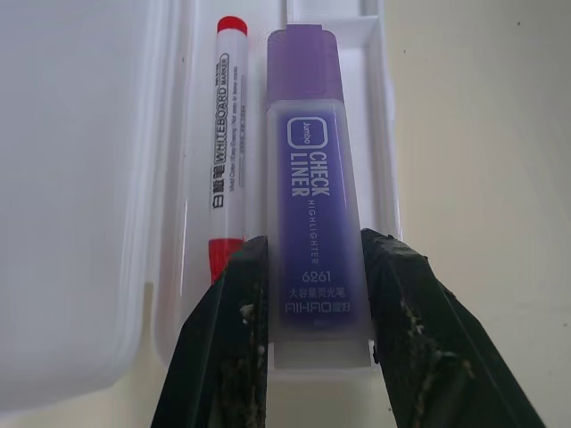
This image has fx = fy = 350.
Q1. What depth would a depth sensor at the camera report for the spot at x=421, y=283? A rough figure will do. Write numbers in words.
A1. sixty-seven millimetres

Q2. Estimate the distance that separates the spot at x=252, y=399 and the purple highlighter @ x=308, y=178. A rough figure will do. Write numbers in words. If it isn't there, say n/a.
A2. fifty-one millimetres

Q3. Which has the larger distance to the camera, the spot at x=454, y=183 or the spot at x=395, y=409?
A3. the spot at x=454, y=183

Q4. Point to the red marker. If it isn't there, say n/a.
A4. x=225, y=144

